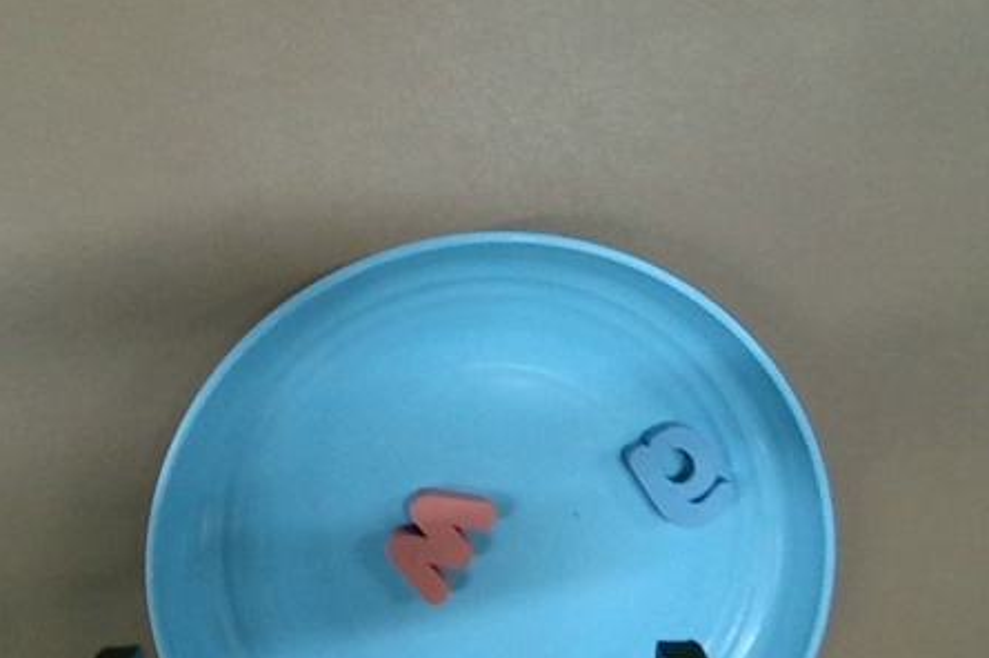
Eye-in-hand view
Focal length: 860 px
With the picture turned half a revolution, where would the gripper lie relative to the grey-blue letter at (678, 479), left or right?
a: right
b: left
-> a: right
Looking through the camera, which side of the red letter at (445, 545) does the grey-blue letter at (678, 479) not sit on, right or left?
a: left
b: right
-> a: left
